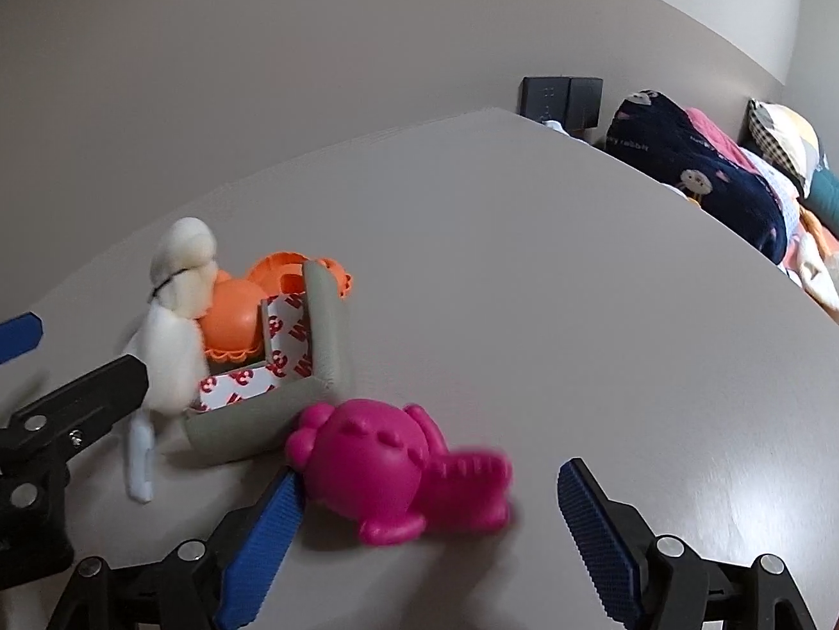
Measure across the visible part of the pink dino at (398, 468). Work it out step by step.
Physical size ≈ 3.9 cm
Opposite edges: (398, 408), (398, 543)
Size in the image = 543 − 408 = 135 px
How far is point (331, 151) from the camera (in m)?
0.304
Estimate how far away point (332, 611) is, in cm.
10.7
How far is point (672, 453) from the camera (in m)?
0.138
